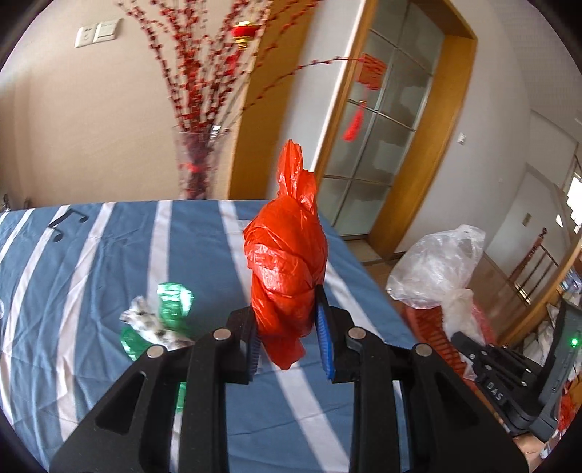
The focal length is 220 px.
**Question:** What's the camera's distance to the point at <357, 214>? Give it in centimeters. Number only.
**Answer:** 173.7

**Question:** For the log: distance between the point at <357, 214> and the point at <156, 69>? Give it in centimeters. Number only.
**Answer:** 164.3

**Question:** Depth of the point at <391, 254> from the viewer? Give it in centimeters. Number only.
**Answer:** 172.4

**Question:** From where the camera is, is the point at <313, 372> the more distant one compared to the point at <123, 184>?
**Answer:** No.

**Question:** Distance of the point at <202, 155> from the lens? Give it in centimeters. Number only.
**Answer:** 43.8

